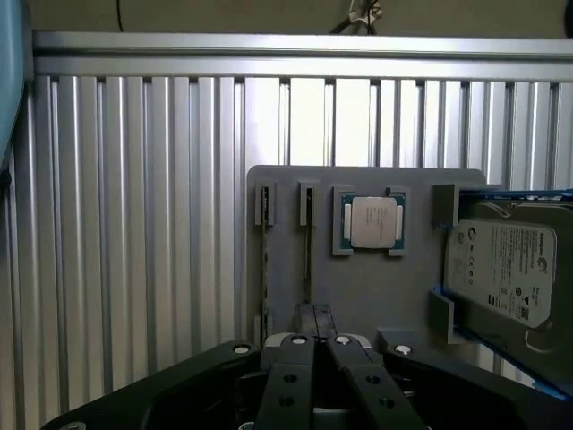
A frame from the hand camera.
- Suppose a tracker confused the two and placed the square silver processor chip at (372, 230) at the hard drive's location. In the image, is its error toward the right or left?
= right
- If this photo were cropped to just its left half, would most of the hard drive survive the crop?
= no
